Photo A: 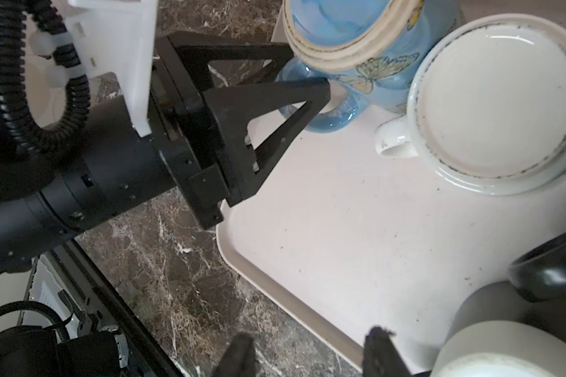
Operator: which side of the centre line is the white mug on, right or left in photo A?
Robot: right
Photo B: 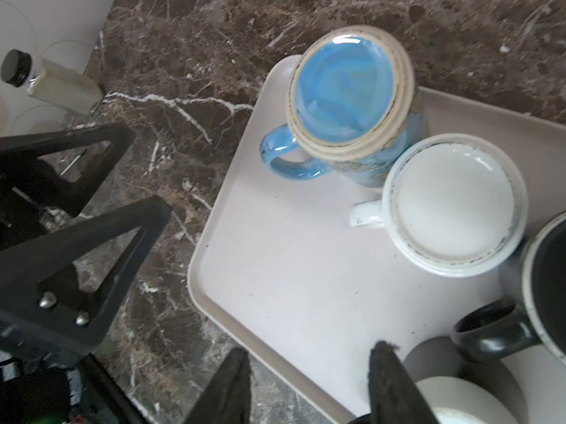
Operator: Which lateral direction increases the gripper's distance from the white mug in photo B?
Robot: left
